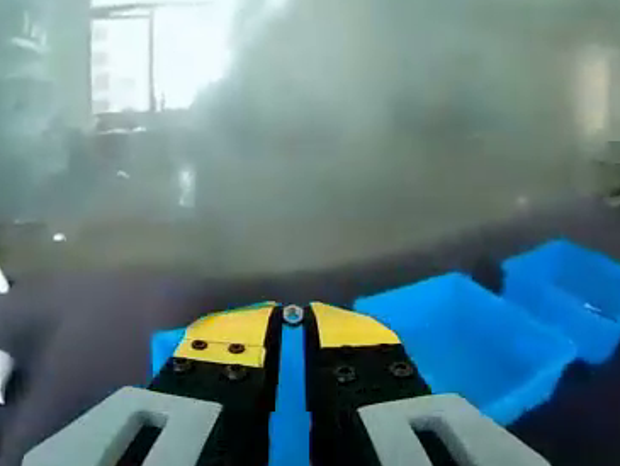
Camera-to-surface at (x=479, y=38) range, in metres? Roughly is fine.

Roughly 0.47 metres

I'm wondering how far the surface at (x=270, y=41) is from the surface at (x=530, y=272). Measure in metres. Roughly is fine.

Roughly 0.41 metres

Need to know the nearer one: the surface at (x=31, y=295) or the surface at (x=440, y=259).

The surface at (x=31, y=295)

